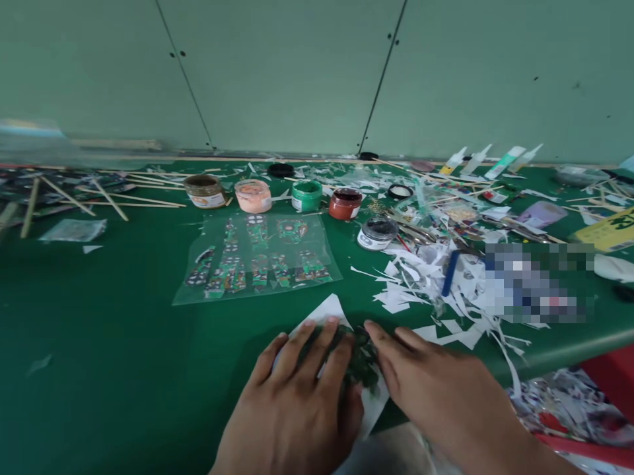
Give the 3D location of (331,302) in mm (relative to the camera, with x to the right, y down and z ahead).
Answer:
(18, 108, 263)

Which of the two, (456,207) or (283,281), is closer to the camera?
(283,281)

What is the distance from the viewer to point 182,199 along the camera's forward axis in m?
0.386

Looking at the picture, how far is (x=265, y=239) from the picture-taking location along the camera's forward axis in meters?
0.338

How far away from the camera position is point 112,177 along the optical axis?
0.413 m

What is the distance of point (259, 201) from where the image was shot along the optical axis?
14.01 inches

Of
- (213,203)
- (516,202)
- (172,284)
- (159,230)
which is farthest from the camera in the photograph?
(516,202)

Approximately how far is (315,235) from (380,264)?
12.0 centimetres

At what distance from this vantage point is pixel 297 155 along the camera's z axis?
1.945 feet

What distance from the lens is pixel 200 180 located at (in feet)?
1.184

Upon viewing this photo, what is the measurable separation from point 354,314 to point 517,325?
0.706 ft

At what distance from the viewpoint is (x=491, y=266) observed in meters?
0.358

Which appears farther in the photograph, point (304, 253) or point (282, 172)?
point (282, 172)

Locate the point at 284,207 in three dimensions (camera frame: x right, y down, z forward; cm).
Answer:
(-5.8, -7.1, 39.7)

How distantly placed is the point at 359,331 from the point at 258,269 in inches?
6.41

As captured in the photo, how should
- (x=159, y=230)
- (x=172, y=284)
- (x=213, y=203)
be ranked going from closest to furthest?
(x=172, y=284), (x=159, y=230), (x=213, y=203)

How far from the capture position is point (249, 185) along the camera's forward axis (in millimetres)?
383

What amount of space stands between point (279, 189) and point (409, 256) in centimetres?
29.8

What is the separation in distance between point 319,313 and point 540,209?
0.487 metres

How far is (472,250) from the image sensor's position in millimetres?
348

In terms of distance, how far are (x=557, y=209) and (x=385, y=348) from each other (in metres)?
0.491

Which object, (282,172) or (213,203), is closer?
(213,203)

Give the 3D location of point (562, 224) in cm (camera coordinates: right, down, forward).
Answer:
(55.3, -3.9, 44.5)
